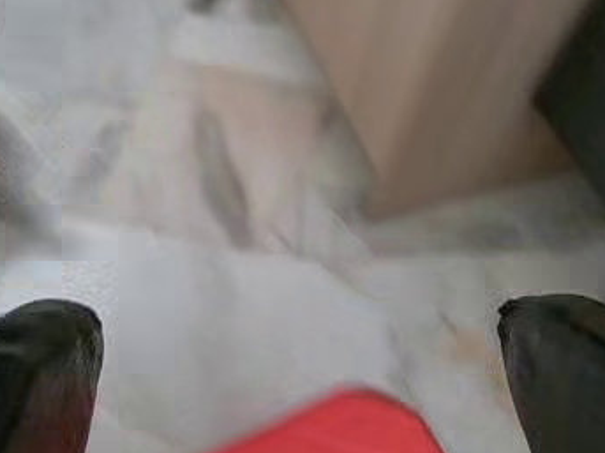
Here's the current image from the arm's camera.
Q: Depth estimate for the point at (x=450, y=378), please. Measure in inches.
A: About 35.8 in.
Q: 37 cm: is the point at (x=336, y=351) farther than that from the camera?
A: Yes.
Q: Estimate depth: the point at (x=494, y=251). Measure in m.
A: That's 1.023 m.
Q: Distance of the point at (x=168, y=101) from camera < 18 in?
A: No.
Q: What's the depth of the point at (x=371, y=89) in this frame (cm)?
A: Roughly 91.0 cm from the viewpoint.
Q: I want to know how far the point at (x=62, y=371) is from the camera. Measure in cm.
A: That's 7.9 cm.
